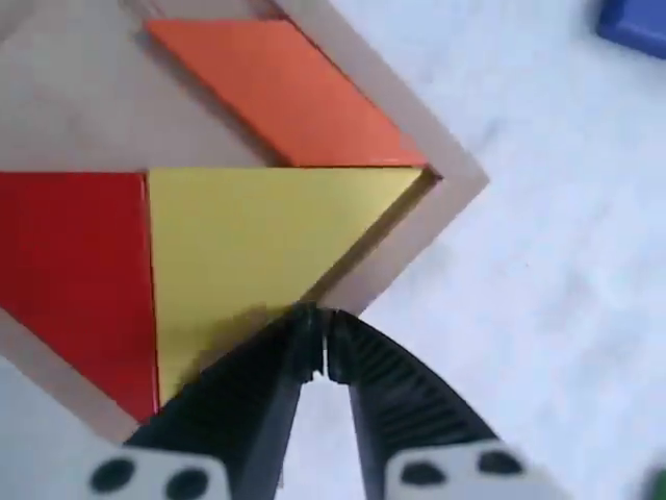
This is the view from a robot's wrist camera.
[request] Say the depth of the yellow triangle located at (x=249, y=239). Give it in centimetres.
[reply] 12 cm
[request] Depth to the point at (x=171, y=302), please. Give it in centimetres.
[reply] 12 cm
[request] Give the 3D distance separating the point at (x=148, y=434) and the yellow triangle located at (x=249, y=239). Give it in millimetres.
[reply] 50 mm
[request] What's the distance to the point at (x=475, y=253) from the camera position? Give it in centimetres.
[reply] 13 cm
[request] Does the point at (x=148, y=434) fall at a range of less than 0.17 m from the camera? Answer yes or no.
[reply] Yes
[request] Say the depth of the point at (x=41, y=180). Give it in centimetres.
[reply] 11 cm
